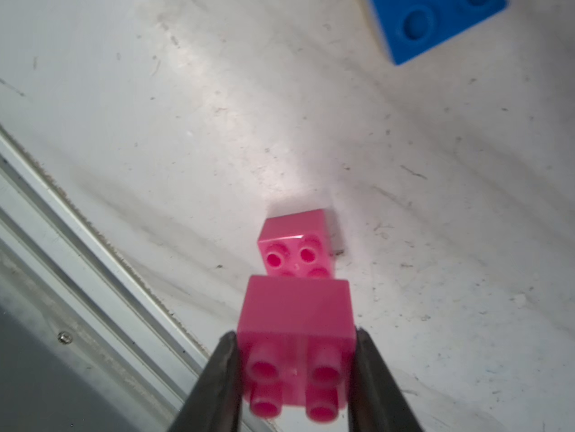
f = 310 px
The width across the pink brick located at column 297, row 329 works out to 1.2 in.
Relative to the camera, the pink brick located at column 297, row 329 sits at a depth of 3.1 in.
